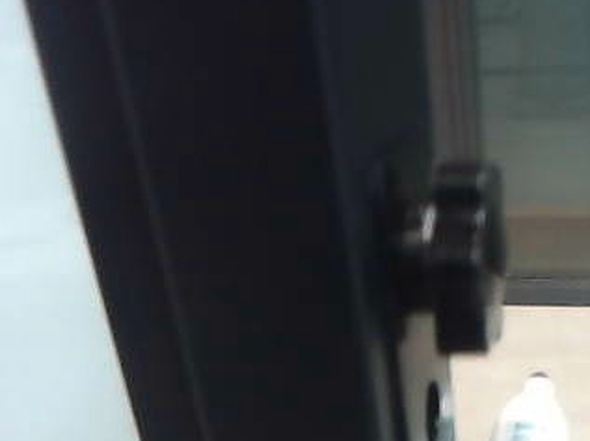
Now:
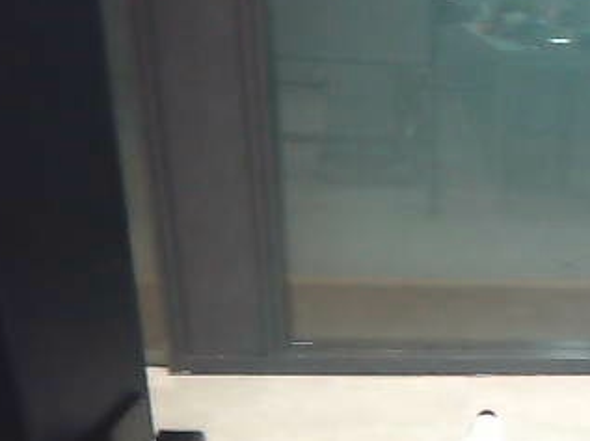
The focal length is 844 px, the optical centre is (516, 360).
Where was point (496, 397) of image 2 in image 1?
out of view
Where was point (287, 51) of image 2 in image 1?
out of view
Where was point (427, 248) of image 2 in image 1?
out of view
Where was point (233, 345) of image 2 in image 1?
hidden
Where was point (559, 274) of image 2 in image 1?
out of view
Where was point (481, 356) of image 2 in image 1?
out of view
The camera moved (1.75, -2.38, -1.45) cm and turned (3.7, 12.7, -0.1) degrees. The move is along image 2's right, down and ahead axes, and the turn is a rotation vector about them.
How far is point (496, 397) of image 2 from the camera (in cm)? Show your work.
Match in image 1: out of view, so can't triangulate
Estimated depth ≈ 211.4 cm
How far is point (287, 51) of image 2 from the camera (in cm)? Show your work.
Match in image 1: out of view, so can't triangulate
Estimated depth ≈ 185.3 cm
